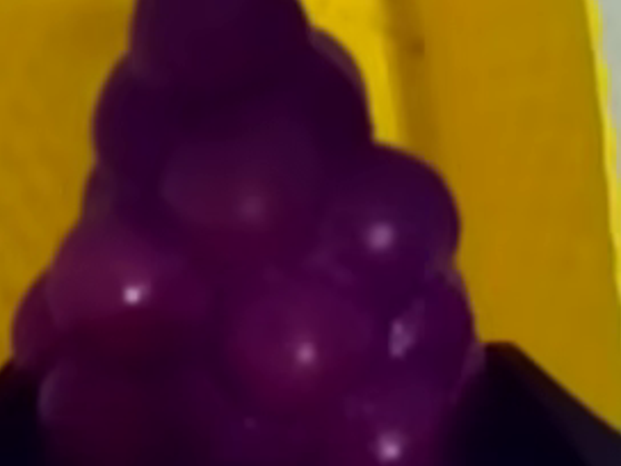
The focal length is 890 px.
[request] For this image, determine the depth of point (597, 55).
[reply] approximately 8.4 in
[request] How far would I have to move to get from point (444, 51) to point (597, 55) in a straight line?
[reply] approximately 4.1 in
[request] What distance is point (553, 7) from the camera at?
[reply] approximately 8.9 in
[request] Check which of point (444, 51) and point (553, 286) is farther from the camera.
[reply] point (444, 51)
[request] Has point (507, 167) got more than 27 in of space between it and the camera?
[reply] no
